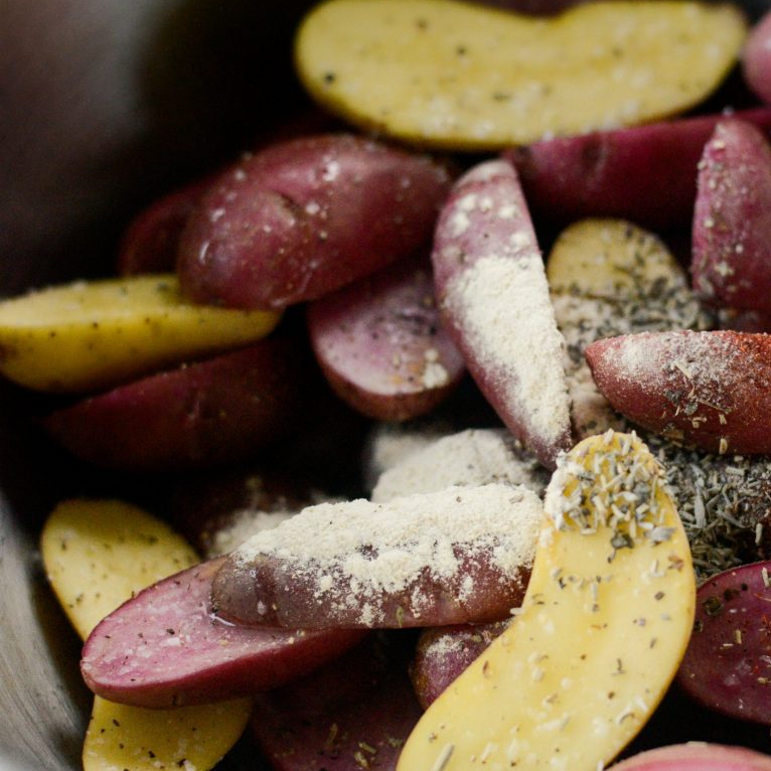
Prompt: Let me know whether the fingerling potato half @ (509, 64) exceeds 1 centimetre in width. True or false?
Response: true

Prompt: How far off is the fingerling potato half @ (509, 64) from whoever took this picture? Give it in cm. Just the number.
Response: 40.9

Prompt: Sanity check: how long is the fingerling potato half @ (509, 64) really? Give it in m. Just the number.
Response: 0.078

